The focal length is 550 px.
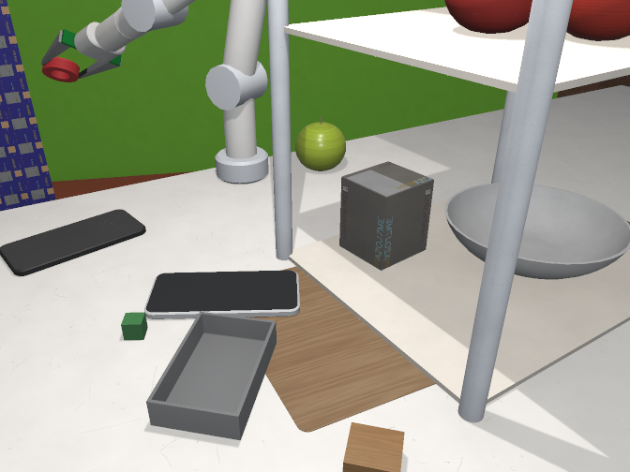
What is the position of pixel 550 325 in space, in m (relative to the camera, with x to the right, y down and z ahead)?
(0.219, 0.083, 0.526)

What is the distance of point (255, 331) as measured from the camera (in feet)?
1.644

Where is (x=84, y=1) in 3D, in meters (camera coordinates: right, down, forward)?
(-1.082, -1.103, 2.562)

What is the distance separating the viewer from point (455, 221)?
2.112ft

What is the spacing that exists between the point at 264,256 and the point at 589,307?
0.340m

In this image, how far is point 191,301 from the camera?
0.548 meters

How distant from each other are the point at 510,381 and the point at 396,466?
0.144 m

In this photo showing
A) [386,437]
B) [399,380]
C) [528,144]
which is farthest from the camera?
[399,380]

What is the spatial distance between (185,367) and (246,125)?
0.421 meters

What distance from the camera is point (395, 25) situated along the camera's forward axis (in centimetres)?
51.1

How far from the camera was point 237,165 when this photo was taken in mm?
802

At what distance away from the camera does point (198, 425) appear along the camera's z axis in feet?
1.347

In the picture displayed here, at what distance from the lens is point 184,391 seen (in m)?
0.448

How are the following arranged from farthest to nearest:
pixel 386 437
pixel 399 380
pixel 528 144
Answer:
pixel 399 380 → pixel 386 437 → pixel 528 144

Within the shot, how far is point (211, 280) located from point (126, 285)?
0.094 meters

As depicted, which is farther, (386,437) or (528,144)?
(386,437)

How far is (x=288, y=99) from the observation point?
0.547 metres

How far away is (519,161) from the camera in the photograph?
326mm

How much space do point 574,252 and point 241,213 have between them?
15.88 inches

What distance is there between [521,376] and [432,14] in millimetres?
363

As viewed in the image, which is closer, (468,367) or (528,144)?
(528,144)

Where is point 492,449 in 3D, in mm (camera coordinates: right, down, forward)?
(128, 155, 408)
